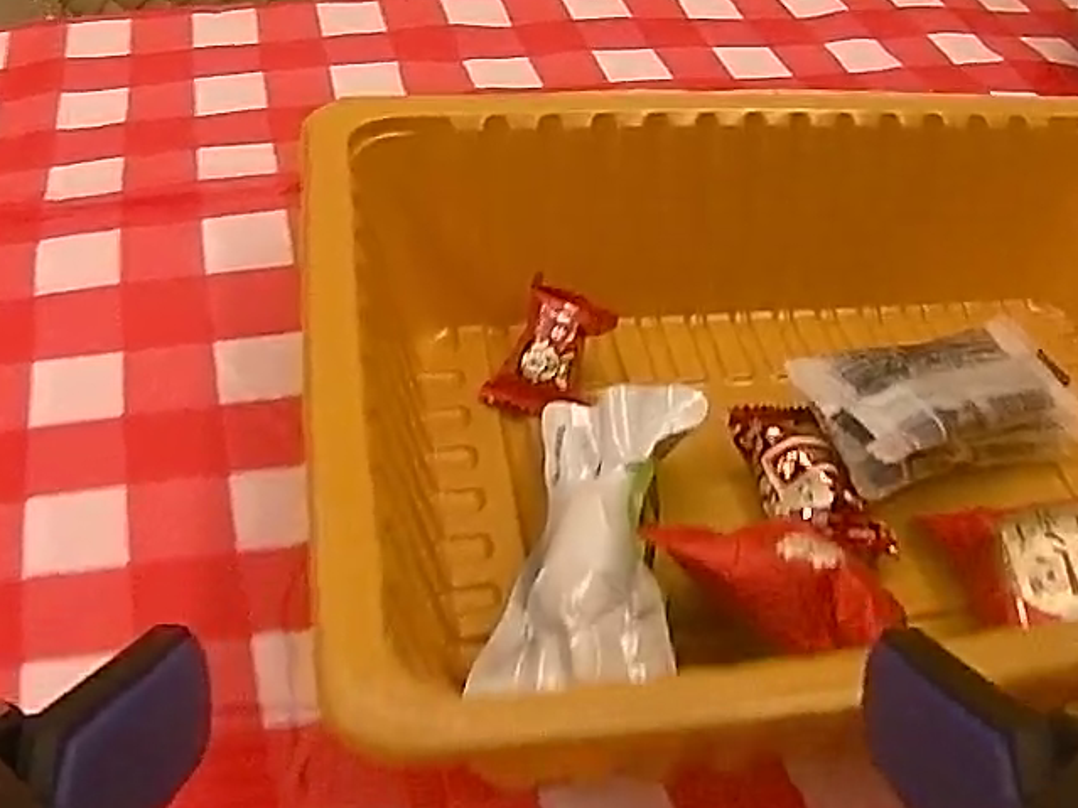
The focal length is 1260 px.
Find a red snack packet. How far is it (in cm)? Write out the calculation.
Pixel: (530, 380)
Edge pixels: (517, 413), (578, 294)
Apparent span = √((578 − 517)² + (413 − 294)²) = 134 px
True span ≈ 3.7 cm
Distance = focal length × true span / apparent span = 1260 × 3.7 / 134 = 34.8 cm
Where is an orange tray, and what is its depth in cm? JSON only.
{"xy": [744, 237], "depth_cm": 37.5}
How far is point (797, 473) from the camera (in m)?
0.31
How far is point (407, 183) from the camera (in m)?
0.35
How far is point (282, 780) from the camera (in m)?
0.25
